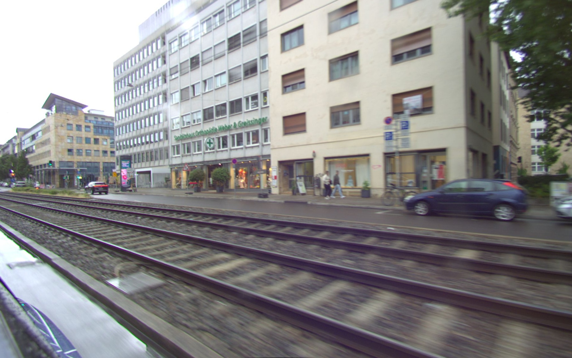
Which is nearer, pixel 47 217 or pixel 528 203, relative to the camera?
pixel 528 203

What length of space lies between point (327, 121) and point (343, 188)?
4.72 metres

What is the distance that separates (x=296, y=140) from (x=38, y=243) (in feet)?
57.7

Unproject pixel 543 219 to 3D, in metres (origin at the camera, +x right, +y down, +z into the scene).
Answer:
(9.42, 1.44, 10.67)

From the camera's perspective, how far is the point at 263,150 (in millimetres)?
27332

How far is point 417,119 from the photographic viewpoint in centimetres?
1707

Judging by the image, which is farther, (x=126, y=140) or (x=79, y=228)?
(x=126, y=140)

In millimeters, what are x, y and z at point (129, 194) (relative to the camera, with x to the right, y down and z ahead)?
(-19135, 2038, 37380)

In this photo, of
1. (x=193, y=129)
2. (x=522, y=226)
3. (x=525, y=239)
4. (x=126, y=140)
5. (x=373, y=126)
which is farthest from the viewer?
(x=126, y=140)

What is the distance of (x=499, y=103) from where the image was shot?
3022 centimetres

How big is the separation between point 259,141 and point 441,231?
21557 mm

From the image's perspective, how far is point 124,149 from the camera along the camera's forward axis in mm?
65053

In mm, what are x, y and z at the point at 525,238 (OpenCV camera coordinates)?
(5739, 1376, 6993)

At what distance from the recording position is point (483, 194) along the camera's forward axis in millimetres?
10505

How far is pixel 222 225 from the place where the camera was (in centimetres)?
1002

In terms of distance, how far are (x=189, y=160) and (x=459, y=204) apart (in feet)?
99.3

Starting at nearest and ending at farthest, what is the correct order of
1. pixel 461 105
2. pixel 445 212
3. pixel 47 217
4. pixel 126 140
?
pixel 445 212
pixel 47 217
pixel 461 105
pixel 126 140

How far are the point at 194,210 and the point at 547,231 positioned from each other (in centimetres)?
1321

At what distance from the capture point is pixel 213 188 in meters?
33.8

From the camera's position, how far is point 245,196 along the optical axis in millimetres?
24596

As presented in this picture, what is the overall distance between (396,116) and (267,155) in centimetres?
1419

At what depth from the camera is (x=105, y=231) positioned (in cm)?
950

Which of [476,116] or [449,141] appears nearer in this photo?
[449,141]
